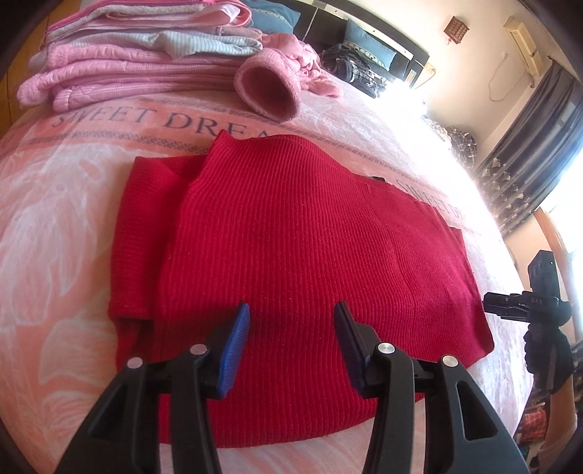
| closest between the spot at pixel (402, 111) and the spot at pixel (302, 390) | the spot at pixel (302, 390) |
| red ribbed knit garment pixel | (292, 226) |
